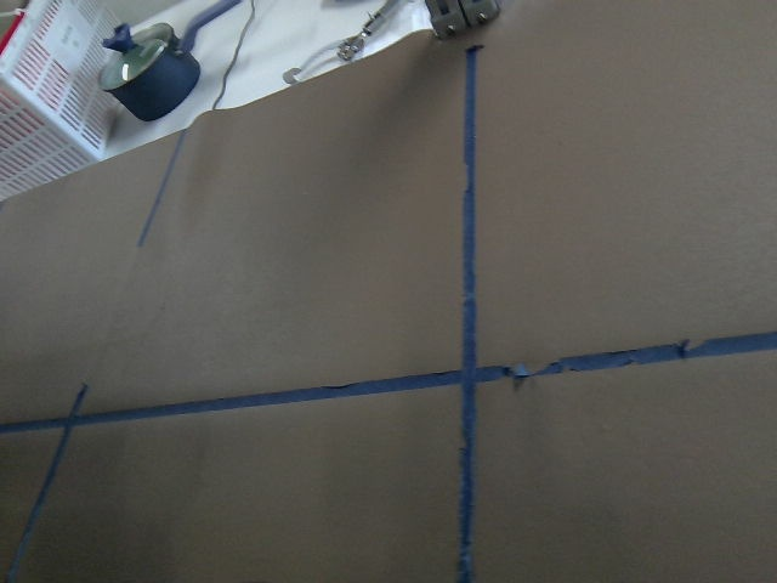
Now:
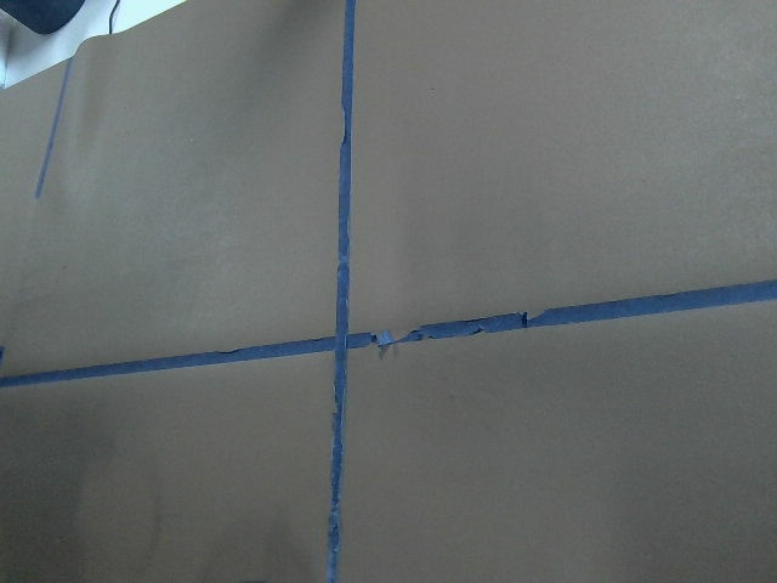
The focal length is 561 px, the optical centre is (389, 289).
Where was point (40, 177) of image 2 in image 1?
[144, 229]
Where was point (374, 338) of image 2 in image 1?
[507, 371]
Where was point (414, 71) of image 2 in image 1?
[538, 130]
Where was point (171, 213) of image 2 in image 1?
[281, 257]
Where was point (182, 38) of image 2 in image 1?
[299, 111]
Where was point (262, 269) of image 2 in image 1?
[379, 306]
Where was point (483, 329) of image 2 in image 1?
[634, 361]
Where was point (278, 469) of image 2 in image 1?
[397, 509]
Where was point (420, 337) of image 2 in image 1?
[561, 369]
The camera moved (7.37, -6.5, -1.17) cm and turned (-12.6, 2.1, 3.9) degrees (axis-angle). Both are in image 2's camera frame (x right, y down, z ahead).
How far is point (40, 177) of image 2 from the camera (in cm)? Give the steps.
In image 1: (144, 229)
Lens distortion: small
With the camera's turn undone = (144, 229) rotated by (12.6, -2.1, -3.9) degrees = (99, 116)
Shift in y = 116 - 177 = -61 px
Pixels from centre = 116 - 289 = -173 px
Depth = (focal length * move down - pixels from centre * move ahead) / shift = (561 * (-6.5) - (-173) * (-1.17)) / (-61) = (-3646.5 - 202.41) / (-61) = -3848.91 / (-61) = 63.1 cm
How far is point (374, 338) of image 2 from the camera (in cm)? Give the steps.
In image 1: (507, 371)
Lens distortion: small
With the camera's turn undone = (507, 371) rotated by (12.6, -2.1, -3.9) degrees = (486, 240)
Shift in x = 486 - 374 = 112 px
Pixels from centre = 486 - 389 = 97 px
Depth = (focal length * move right - pixels from centre * move ahead) / shift = (561 * 7.37 - 97 * (-1.17)) / 112 = (4134.57 - (-113.49)) / 112 = 4248.06 / 112 = 37.9 cm
